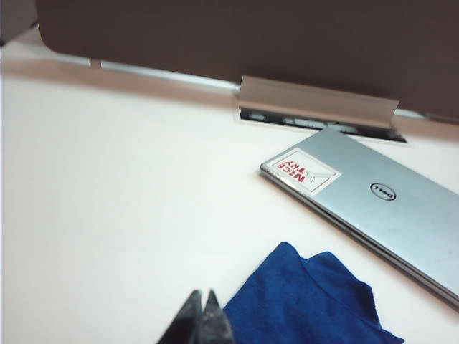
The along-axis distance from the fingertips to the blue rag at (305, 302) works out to 16.4 centimeters.
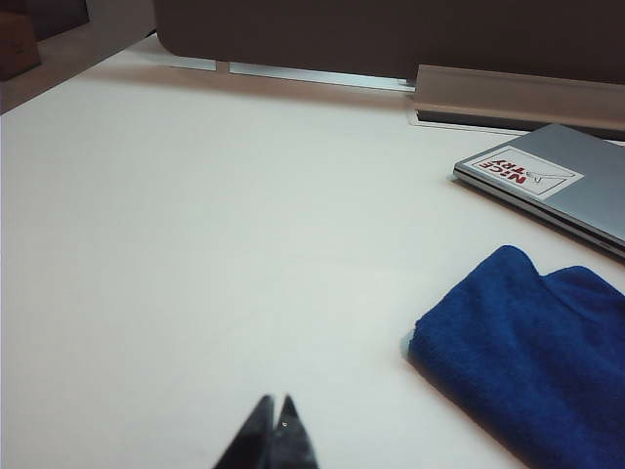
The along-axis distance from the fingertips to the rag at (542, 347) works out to 13.8 centimeters.
